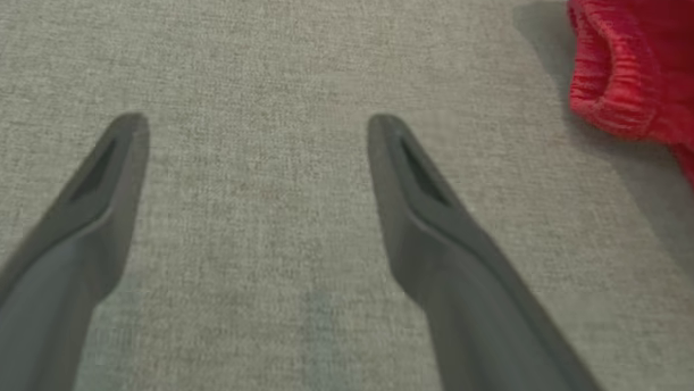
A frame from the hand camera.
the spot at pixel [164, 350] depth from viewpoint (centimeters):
12.7
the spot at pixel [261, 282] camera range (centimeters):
14.1
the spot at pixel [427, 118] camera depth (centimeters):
18.4
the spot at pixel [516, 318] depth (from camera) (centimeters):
7.3
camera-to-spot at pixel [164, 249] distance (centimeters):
13.7
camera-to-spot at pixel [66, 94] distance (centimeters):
15.2
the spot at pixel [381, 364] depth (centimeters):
14.0
